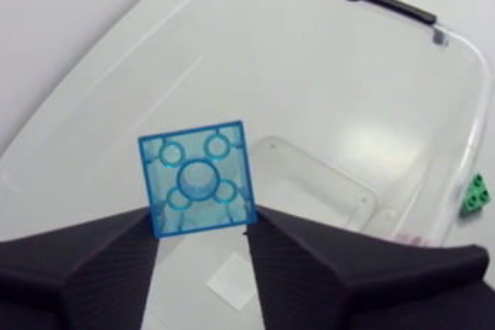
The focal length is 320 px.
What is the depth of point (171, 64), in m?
0.207
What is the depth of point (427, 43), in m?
0.339
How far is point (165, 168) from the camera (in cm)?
9.9
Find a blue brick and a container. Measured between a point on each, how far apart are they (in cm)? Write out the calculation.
Blue brick: pixel (198, 181), depth ~ 9.8 cm
Container: pixel (430, 108), depth ~ 29.2 cm
Gap across the image ~ 25.5 cm
Depth gap = 29.2 - 9.8 = 19.4 cm
Distance = sqrt(gap across the image**2 + depth gap**2) = sqrt(25.5**2 + 19.4**2) = 32.0 cm
